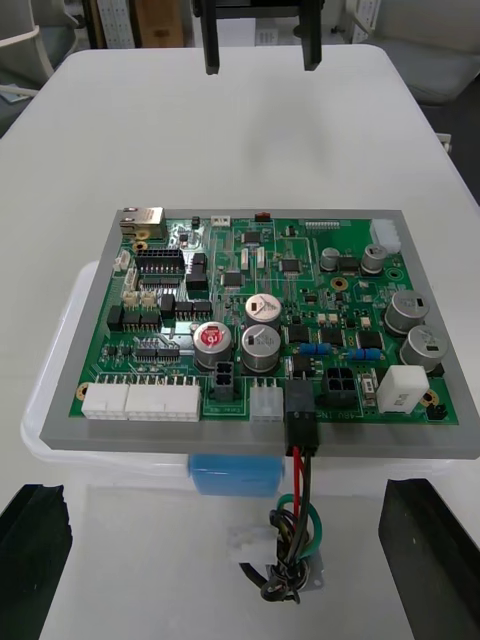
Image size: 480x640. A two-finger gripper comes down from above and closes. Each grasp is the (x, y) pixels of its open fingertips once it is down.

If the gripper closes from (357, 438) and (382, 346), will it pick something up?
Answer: No

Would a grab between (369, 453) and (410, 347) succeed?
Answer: Yes

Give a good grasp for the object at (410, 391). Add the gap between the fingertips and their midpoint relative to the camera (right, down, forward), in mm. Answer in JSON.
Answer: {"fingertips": [[374, 427], [399, 363]], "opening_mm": 35, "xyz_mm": [66, 33, 171]}

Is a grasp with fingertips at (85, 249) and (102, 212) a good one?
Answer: No

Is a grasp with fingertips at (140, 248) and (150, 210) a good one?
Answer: Yes

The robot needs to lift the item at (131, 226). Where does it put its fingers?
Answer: [[97, 222], [196, 234]]

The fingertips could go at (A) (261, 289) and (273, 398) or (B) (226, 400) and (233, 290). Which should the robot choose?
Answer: A

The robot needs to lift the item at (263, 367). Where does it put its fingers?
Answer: [[262, 291], [263, 396]]

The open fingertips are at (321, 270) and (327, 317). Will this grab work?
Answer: No

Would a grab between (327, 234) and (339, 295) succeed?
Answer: Yes

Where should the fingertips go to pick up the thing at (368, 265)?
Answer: [[347, 244], [357, 286]]

